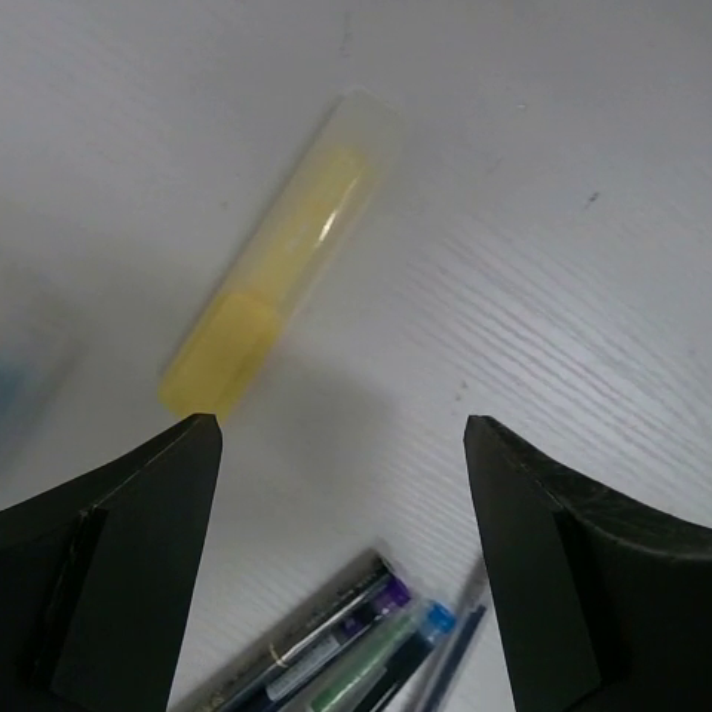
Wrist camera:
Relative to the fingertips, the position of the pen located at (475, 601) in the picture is lower.
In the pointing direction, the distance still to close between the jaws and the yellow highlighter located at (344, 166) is 9 centimeters.
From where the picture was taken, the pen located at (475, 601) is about 20 centimeters away.
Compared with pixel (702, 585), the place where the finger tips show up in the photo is higher.
